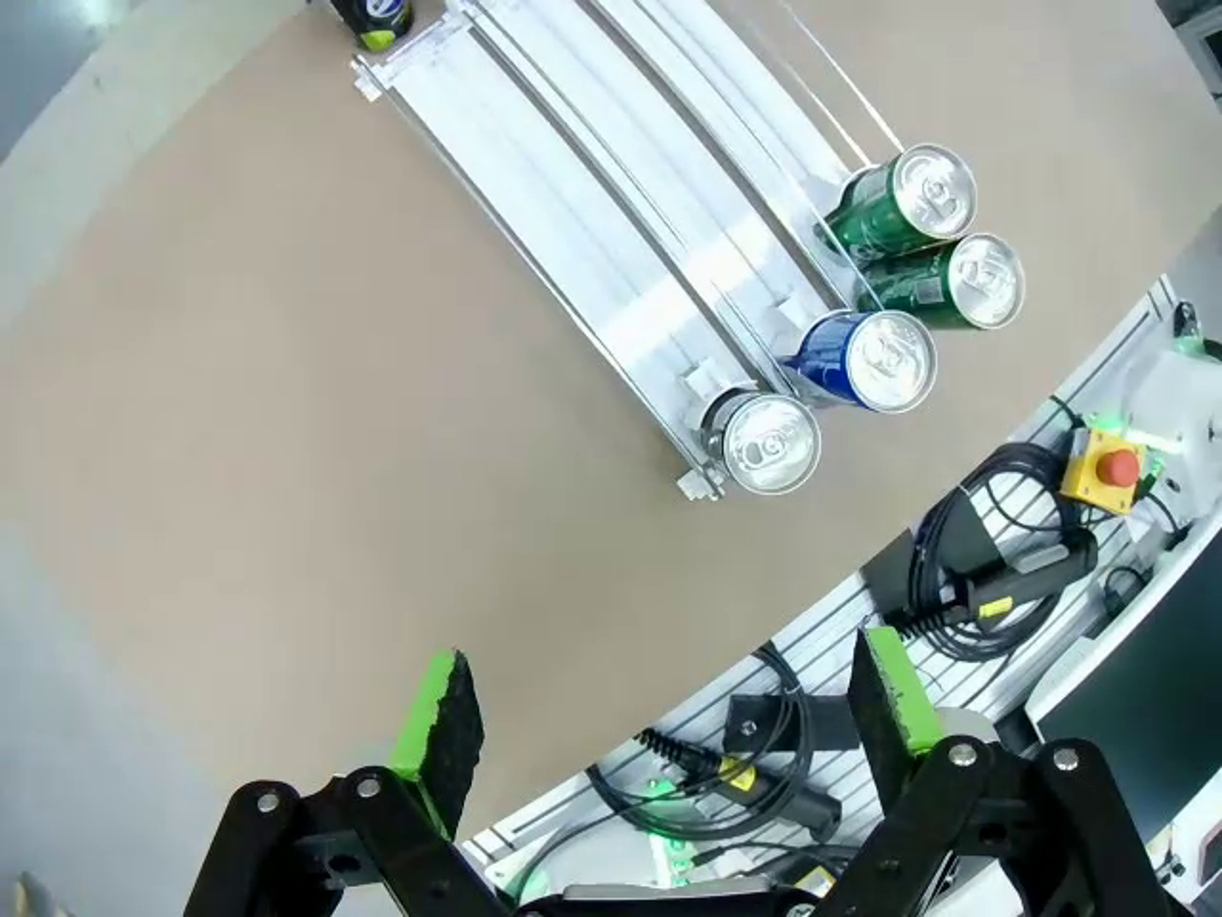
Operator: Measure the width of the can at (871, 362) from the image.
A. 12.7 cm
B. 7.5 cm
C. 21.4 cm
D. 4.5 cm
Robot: D
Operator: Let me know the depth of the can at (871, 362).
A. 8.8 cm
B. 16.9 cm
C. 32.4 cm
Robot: C
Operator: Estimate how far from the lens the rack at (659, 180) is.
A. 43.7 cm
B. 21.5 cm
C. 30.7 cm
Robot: A
